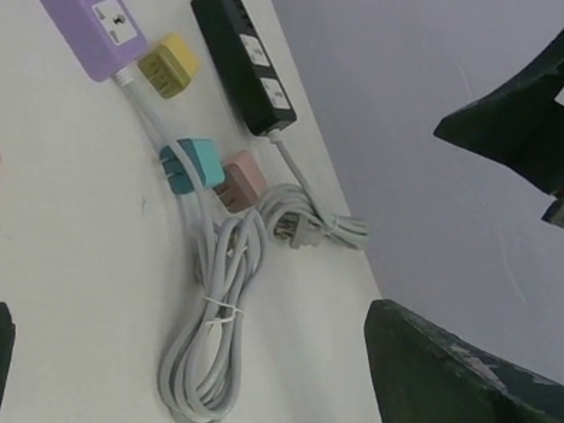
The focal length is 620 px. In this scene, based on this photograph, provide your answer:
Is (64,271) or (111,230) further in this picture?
(111,230)

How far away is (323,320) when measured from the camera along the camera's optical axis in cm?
63.1

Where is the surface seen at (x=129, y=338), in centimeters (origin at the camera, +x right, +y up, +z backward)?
(-10.3, -8.6, -40.3)

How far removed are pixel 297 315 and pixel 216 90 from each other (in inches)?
9.20

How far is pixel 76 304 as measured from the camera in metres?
0.373

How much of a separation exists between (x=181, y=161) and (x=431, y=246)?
1.477 feet

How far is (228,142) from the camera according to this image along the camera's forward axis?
590 mm

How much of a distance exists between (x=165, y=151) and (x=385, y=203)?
0.425 m

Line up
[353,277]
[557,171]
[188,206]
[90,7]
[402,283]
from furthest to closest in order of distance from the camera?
[402,283] → [353,277] → [188,206] → [90,7] → [557,171]

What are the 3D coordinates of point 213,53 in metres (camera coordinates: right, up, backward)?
(-0.070, 0.158, -0.614)

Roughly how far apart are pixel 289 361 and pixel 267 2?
0.458 metres

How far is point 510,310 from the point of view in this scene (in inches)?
31.28

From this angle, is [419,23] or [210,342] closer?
[210,342]

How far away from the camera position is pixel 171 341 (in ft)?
1.428

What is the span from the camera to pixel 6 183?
35.8 centimetres

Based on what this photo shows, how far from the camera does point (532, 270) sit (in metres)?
0.777

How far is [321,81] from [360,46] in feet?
0.224

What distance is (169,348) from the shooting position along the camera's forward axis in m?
0.426

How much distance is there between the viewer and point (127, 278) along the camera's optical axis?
0.418 meters

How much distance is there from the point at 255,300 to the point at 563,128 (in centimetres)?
27.1

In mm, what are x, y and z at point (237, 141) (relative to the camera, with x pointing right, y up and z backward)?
(-45, 69, -606)

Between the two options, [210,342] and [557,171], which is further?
[210,342]

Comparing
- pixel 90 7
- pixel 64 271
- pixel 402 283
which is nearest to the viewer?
pixel 64 271
